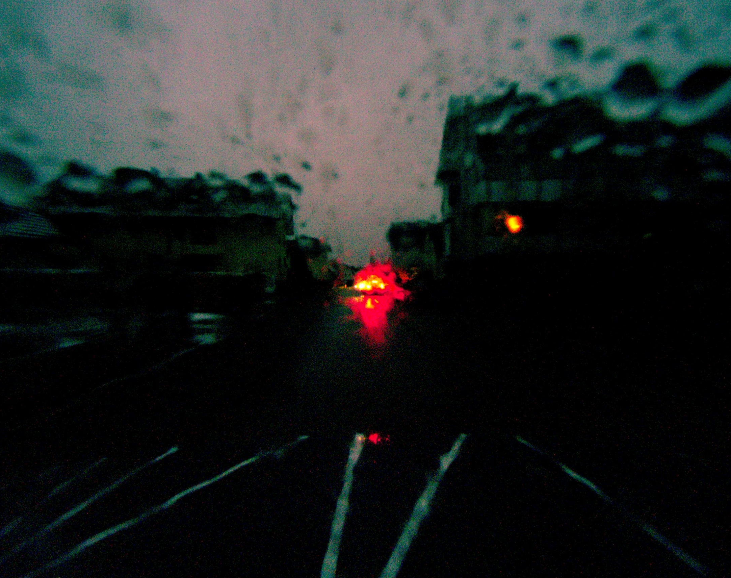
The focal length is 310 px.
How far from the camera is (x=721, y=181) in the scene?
1757 centimetres

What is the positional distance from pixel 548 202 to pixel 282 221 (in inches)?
818

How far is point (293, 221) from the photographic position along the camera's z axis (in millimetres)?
33097

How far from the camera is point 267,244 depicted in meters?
24.2

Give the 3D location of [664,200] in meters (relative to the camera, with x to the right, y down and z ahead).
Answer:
(15.62, -4.62, 16.26)

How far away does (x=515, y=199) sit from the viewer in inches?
649

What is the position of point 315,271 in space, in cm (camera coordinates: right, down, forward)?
(-892, -307, 5337)

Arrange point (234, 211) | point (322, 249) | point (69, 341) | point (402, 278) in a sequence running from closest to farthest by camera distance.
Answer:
point (69, 341), point (234, 211), point (402, 278), point (322, 249)

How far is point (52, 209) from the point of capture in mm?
21406

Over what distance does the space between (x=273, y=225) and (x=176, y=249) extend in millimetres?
8009

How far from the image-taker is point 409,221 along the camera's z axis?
156ft

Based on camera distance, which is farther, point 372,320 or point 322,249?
point 322,249

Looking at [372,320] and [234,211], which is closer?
[372,320]

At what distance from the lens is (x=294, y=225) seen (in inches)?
1323

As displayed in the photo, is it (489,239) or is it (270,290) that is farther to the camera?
(270,290)

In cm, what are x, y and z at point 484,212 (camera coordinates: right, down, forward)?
(661, -426, 1716)

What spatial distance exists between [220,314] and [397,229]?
37351 mm

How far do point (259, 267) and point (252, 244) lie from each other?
6.05ft

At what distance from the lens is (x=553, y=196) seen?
53.8 feet

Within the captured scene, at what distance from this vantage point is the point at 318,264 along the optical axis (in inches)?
2099

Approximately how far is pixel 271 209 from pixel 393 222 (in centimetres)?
2623

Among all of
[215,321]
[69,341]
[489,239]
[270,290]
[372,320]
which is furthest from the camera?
[270,290]

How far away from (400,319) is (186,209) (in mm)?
20365
